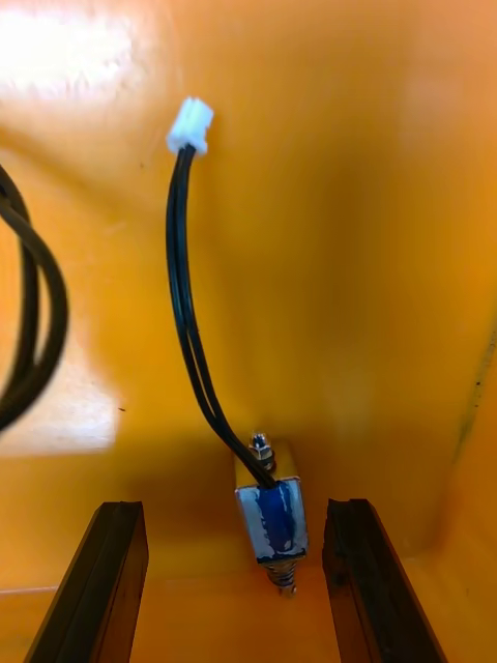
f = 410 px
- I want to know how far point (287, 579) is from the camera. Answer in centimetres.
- Point (287, 579) sits about 11.5 centimetres away.
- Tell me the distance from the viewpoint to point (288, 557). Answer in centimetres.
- Roughly 10.3 centimetres from the viewpoint.
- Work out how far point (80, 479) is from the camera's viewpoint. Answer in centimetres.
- Maybe 10.3 centimetres.
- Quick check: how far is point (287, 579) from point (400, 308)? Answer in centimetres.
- Roughly 8.3 centimetres.
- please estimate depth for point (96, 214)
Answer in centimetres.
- The depth is 7.8 centimetres.
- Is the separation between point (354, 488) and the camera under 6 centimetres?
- No.
